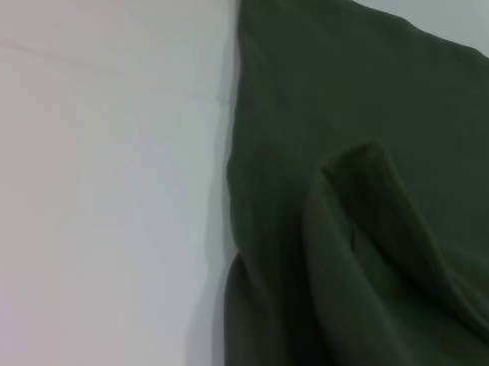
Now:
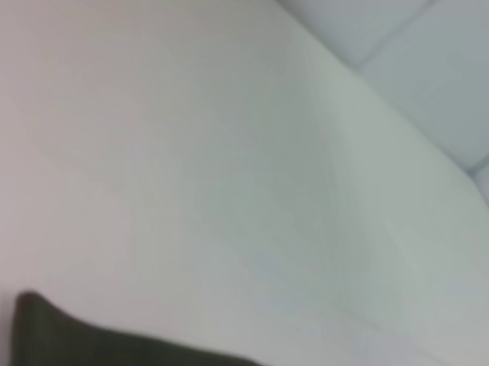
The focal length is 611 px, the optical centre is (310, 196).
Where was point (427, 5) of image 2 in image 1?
out of view
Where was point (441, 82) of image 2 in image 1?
out of view
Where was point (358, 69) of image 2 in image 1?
out of view
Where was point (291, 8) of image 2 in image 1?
out of view
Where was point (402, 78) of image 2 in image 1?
out of view
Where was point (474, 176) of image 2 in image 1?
out of view
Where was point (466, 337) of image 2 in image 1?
out of view
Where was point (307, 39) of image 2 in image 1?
out of view
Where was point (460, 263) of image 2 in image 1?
out of view
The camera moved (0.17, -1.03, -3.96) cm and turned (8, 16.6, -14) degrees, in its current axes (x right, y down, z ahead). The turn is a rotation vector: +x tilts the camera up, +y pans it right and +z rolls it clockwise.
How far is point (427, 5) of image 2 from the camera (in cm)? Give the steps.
In image 1: out of view, so can't triangulate
Estimated depth ≈ 94.6 cm
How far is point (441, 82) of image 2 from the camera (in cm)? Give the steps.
In image 1: out of view, so can't triangulate
Estimated depth ≈ 104.8 cm
